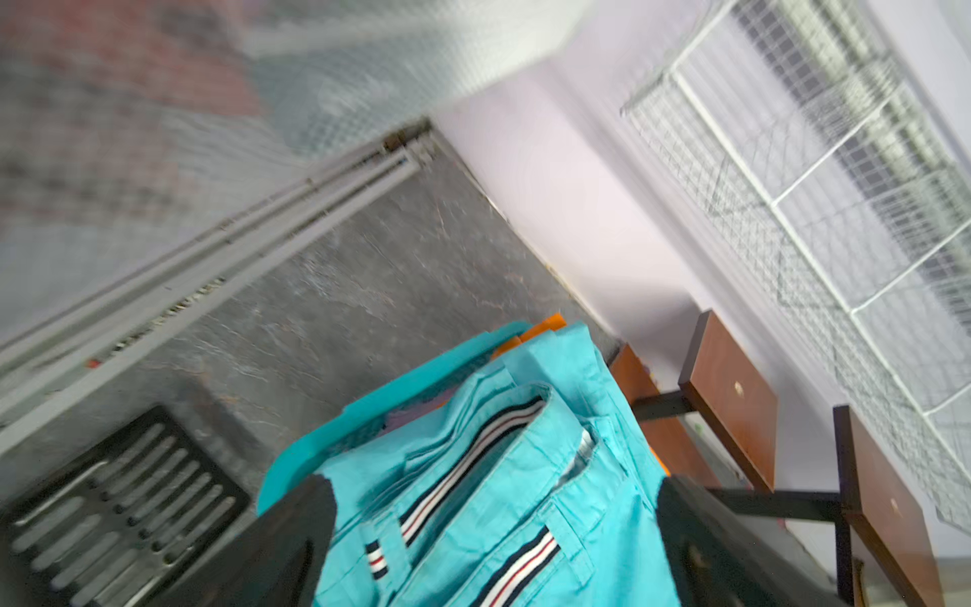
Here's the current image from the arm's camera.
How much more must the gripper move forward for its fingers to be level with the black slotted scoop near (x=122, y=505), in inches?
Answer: 3.4 inches
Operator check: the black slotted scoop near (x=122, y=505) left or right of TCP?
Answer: left
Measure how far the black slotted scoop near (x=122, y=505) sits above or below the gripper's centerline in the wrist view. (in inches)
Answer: 5.3 inches down
